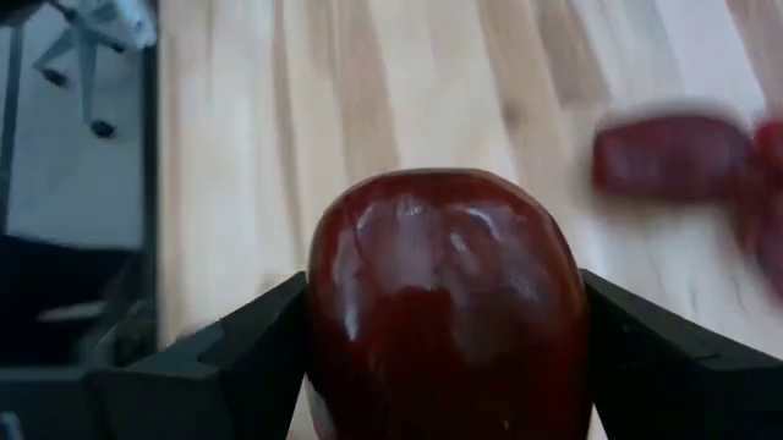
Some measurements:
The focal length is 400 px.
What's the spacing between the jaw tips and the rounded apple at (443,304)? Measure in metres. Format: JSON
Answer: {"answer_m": 0.035}
